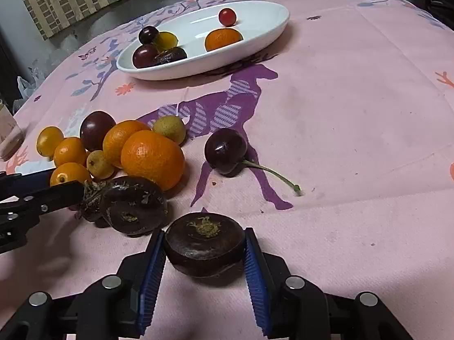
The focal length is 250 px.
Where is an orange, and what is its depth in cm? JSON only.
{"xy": [151, 156], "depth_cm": 15.4}
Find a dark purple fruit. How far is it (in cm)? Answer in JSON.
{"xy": [99, 122], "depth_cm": 21.9}
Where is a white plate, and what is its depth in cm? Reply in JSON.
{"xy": [260, 24], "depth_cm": 33.0}
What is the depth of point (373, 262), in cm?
9.7
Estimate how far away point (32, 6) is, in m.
0.92
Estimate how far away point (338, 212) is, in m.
0.12
